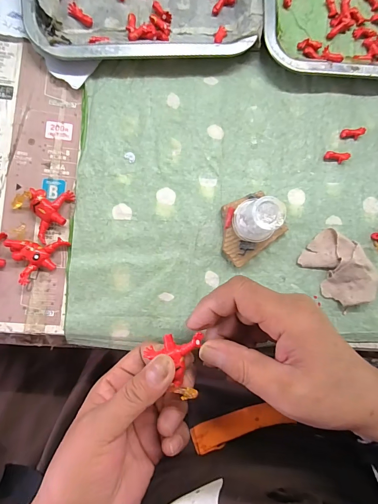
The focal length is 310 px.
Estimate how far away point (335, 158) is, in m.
0.301
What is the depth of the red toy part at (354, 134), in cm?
30.8
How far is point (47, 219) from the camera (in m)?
0.262
